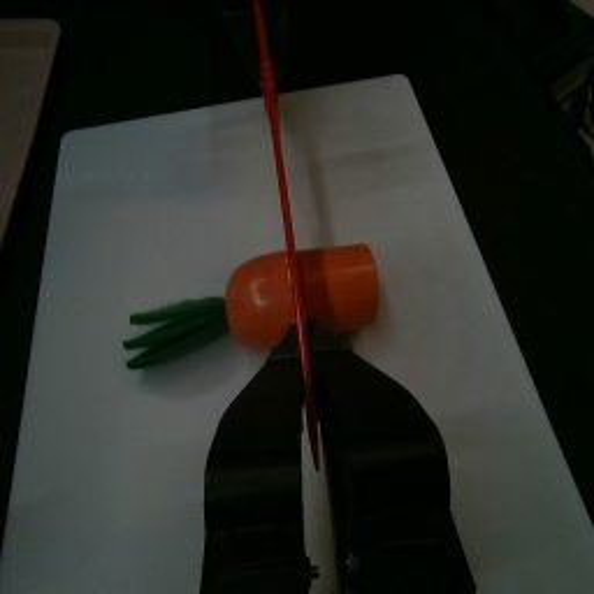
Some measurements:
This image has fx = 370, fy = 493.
Input: Given 400 millimetres, is pixel (x=82, y=534) nearer the camera than that?
Output: yes
Input: In the actual world, pixel (x=530, y=425) is how far from pixel (x=453, y=404)? A rough figure will do.
Output: 38 millimetres
Input: What's the camera's distance to pixel (x=453, y=404)? A rough figure will do.
Output: 182 millimetres
Input: Is it the case that pixel (x=527, y=135) is closer to the camera than pixel (x=537, y=367)?
Output: no
Input: Camera distance of pixel (x=530, y=425)? A rough figure will do.
Output: 179 millimetres
Input: Checking: how far is pixel (x=537, y=367) from pixel (x=75, y=337)? A rough figure will do.
Output: 244 millimetres
Input: Report the depth value at pixel (x=112, y=569). A rough figure will do.
Output: 154 millimetres
